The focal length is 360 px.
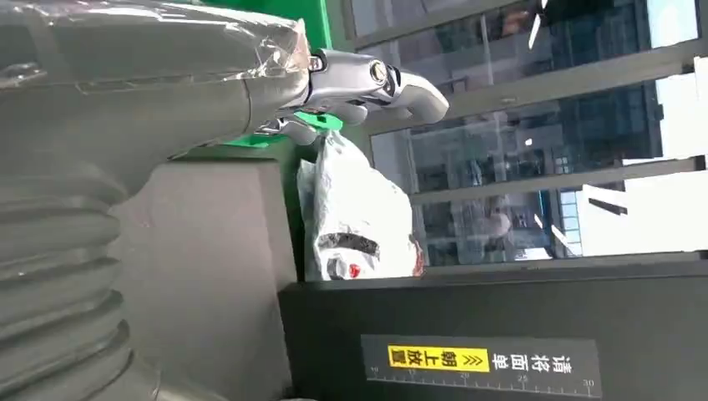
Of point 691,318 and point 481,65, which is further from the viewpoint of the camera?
point 481,65

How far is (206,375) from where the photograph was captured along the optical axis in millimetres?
269

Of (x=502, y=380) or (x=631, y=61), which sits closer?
(x=502, y=380)

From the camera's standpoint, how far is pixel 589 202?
1.636m

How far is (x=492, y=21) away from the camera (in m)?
1.711

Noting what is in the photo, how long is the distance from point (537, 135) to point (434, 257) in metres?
0.805

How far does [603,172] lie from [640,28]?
61.6cm

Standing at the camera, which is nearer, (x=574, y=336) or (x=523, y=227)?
(x=574, y=336)

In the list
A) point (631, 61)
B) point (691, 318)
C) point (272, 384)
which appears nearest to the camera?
point (691, 318)

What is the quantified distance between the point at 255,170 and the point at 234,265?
0.095m

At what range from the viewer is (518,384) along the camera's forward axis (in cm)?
28.0

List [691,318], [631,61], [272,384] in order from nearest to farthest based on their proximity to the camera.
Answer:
[691,318] → [272,384] → [631,61]

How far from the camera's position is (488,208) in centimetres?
182.1

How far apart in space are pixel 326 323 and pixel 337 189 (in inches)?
7.13

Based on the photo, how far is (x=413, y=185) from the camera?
6.458 ft

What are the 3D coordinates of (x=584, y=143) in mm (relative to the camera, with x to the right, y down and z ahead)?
(1033, -271, 1627)

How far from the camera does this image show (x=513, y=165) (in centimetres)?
175.6

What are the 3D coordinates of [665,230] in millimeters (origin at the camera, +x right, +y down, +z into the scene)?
(1315, 121, 1520)

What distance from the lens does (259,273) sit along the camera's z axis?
1.111ft

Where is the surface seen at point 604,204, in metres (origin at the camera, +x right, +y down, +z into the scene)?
(1.112, 0.010, 1.611)

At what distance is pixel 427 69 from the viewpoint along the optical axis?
1864 mm

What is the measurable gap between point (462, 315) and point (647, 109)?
1.753 metres

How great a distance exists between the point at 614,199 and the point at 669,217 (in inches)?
8.41
